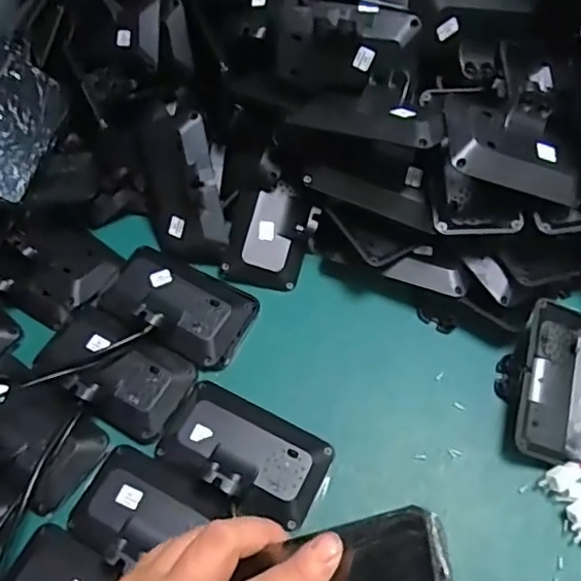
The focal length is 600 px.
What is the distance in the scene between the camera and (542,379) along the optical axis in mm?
612

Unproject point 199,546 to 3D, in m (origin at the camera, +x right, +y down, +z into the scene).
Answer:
(-0.044, 0.124, 0.290)

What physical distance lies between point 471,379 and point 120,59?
52.2cm

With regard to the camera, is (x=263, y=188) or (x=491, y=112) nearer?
(x=491, y=112)

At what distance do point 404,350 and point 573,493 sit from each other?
20.8cm

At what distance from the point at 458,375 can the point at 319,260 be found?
0.201 metres

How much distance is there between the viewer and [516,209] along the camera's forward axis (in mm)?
602

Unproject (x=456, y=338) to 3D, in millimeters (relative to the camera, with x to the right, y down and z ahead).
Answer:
(179, 52, 646)

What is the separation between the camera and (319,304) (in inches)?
26.57

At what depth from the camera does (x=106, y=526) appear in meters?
0.547

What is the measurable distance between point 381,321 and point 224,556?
1.349ft

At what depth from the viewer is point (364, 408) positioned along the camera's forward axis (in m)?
0.624

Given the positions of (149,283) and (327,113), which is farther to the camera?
(149,283)

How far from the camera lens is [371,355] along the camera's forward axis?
0.652m

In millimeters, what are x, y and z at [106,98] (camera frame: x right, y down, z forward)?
(-211, -220, 687)

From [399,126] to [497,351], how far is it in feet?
0.859

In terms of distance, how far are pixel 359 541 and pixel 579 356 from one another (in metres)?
0.450

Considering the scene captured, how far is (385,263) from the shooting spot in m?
0.627

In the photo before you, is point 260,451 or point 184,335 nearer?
point 260,451

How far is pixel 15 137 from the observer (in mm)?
678

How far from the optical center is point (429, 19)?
23.00 inches
